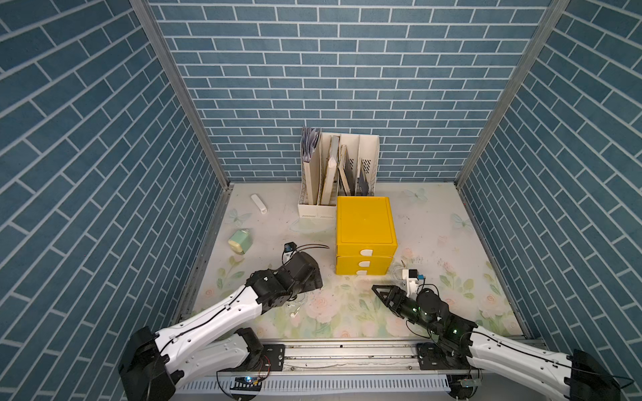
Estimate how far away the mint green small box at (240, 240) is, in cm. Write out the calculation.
Edge pixels: (235, 250), (246, 229)
Actual span ≈ 9.3 cm
Span in the image = √((246 - 235)² + (250 - 229)²) = 24 px
Focal length ≈ 250 px
Distance = focal length × actual span / span in the image = 250 × 9.3 / 24 = 96.9 cm
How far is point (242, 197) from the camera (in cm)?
118.4
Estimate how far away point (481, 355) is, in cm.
58.4
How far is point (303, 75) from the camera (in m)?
0.874
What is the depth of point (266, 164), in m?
1.189
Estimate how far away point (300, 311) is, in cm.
84.2
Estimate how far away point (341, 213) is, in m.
0.835
